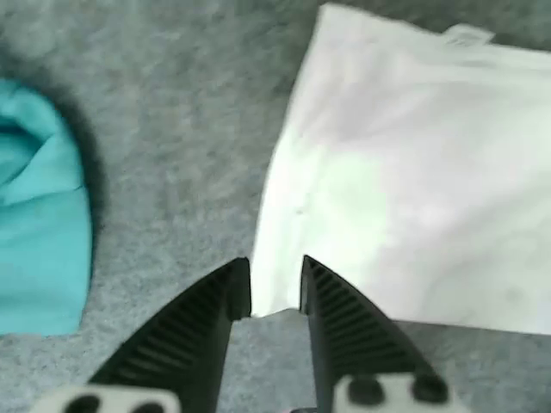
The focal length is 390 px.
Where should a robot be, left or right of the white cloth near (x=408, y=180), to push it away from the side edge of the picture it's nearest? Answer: right
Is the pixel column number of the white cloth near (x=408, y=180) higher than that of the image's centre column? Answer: yes
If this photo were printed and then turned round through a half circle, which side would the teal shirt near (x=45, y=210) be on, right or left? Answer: right
